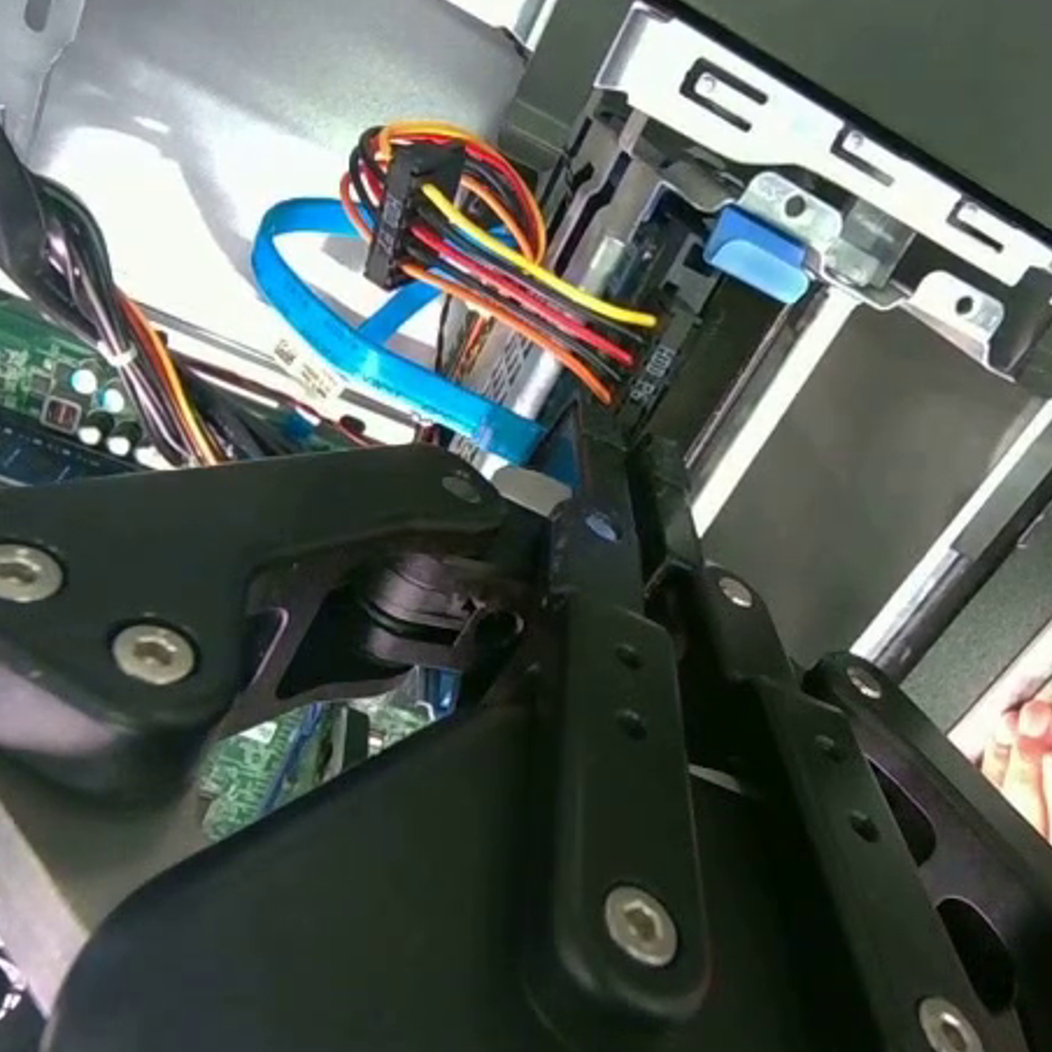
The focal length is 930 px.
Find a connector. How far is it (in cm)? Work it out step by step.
Pixel: (417, 166)
Opposite edges: (389, 290), (432, 147)
Span in the image = sqrt((432 - 389)**2 + (290 - 147)**2) = 149 px
Physical span ~ 2.4 cm
Depth = focal length * physical span / span in the image = 930 * 2.4 / 149 = 15.0 cm
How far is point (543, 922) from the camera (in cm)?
6.5
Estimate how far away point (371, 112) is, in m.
0.281
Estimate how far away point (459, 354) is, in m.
0.246
